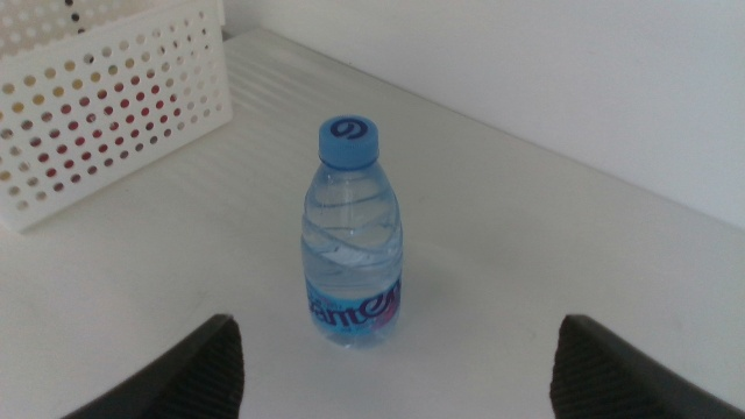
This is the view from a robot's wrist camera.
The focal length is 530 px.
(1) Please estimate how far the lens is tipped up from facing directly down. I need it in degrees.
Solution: 48 degrees
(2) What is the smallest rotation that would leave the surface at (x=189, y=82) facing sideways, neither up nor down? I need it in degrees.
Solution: 6 degrees
